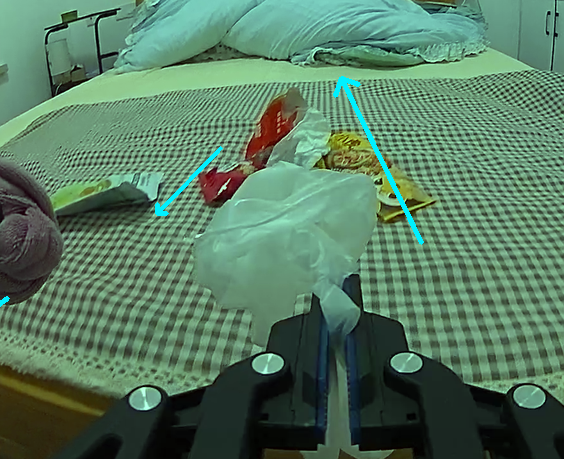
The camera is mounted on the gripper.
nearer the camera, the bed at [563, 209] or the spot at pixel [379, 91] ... the bed at [563, 209]
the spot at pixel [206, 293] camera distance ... 318 mm
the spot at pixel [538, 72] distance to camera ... 671 mm
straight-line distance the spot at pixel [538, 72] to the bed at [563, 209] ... 512 mm
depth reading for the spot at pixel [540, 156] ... 462 mm
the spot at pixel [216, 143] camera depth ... 615 mm
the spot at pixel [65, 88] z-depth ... 1897 mm
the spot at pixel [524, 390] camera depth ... 65 mm
